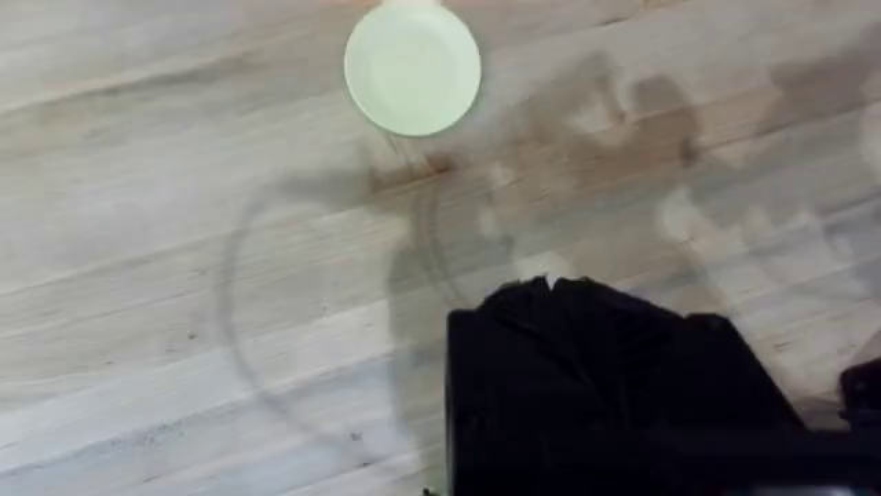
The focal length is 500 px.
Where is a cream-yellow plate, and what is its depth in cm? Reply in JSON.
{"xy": [410, 64], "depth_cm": 42.5}
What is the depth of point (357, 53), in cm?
41.8
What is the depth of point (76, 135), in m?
0.401
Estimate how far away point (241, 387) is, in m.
0.425
